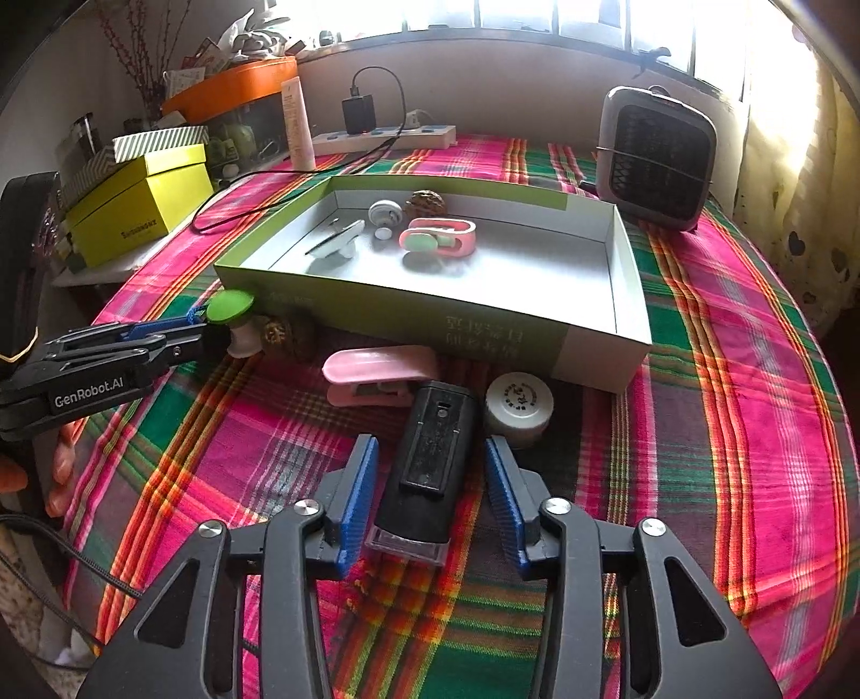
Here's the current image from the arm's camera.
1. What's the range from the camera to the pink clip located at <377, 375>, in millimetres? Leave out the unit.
128
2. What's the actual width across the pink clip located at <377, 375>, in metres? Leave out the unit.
0.025
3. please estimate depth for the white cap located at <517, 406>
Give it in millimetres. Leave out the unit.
120
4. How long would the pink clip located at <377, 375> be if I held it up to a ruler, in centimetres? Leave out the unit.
4.4
